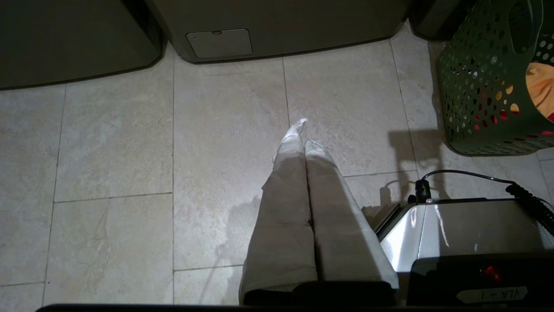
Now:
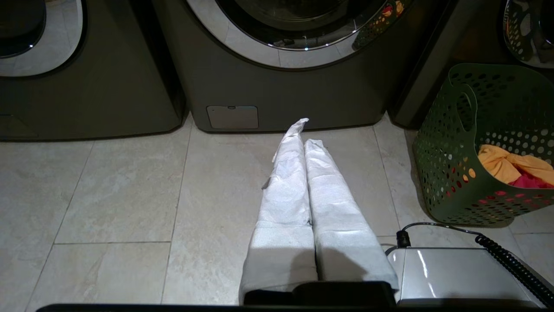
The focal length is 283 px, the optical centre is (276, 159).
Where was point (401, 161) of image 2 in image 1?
[421, 83]
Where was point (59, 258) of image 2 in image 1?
[64, 216]
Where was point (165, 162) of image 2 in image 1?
[151, 104]
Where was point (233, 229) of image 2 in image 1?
[236, 175]
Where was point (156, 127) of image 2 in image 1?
[132, 63]
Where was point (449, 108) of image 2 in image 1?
[496, 18]
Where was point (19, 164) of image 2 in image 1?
out of view
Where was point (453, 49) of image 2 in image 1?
out of view
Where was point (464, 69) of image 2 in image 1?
out of view
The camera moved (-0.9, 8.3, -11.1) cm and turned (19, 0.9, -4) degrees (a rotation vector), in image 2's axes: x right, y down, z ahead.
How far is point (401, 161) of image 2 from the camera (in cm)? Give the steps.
In image 1: (421, 83)
Lens distortion: small
Without the rotation = (421, 83) rotated by (-19, -0.9, 4) degrees = (413, 188)
Disparity in y = 188 - 161 = 27 px
Pixels from centre = 188 - 159 = 29 px
Depth = (focal length · move down - pixels from centre · move ahead) / disparity = (283 · 8.3 - 29 · (-11.1)) / 27 = (2348.9 - (-321.9)) / 27 = 2670.8 / 27 = 98.9 cm
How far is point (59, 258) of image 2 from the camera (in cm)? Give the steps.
In image 1: (64, 216)
Lens distortion: small
Without the rotation = (64, 216) rotated by (-19, -0.9, 4) degrees = (22, 308)
Disparity in y = 308 - 258 = 50 px
Pixels from centre = 308 - 159 = 149 px
Depth = (focal length · move down - pixels from centre · move ahead) / disparity = (283 · 8.3 - 149 · (-11.1)) / 50 = (2348.9 - (-1653.9)) / 50 = 4002.8 / 50 = 80.1 cm
